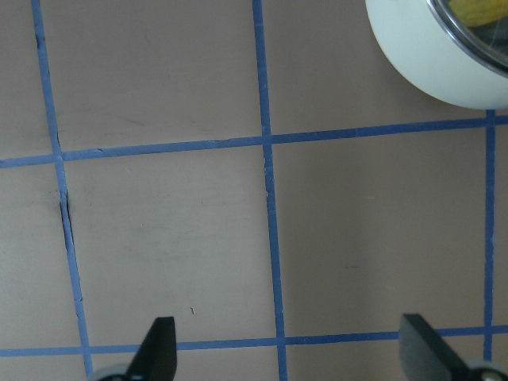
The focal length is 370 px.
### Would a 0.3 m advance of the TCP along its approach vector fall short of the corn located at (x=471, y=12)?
nope

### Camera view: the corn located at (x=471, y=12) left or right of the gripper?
Right, no doubt.

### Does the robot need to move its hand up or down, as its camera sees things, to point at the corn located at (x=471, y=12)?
I'd say up.

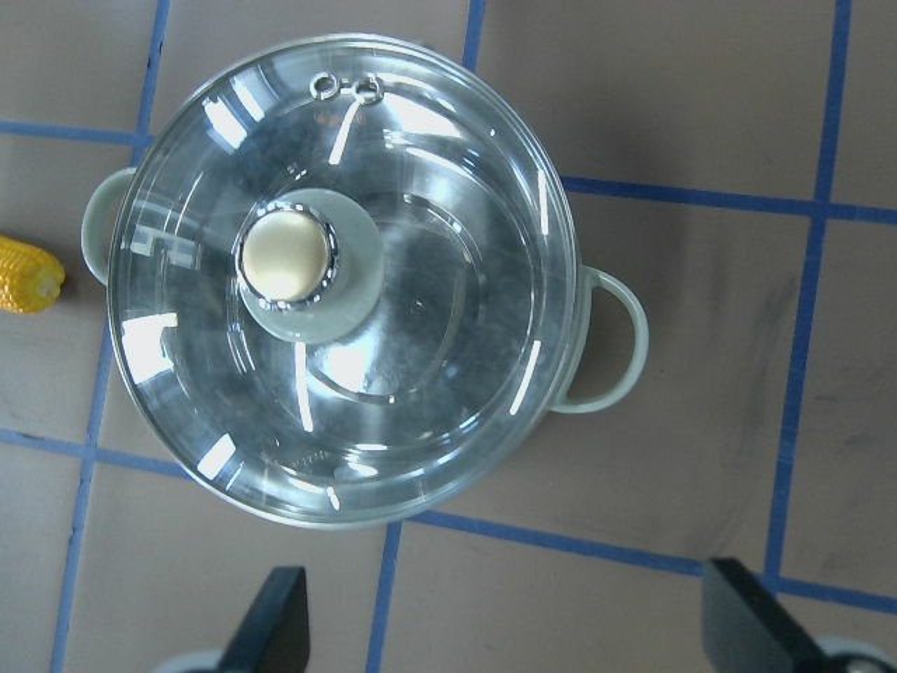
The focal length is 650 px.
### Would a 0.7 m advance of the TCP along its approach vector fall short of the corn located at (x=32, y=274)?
nope

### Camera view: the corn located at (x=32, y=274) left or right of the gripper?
Left, no doubt.

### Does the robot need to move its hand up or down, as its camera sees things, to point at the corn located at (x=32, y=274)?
I'd say up.

